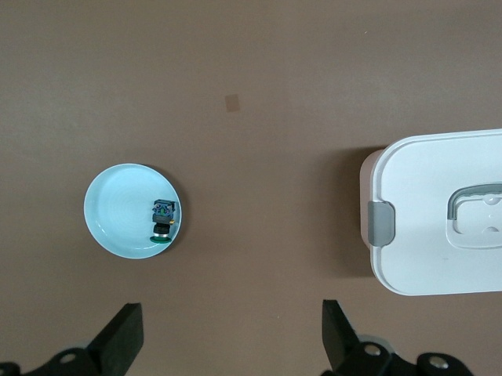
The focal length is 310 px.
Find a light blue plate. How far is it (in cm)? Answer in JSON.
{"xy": [118, 211], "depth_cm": 58.3}
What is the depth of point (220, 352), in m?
0.638
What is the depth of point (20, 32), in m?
0.533
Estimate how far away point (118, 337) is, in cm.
12.3
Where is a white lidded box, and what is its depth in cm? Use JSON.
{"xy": [438, 211], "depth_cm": 42.6}
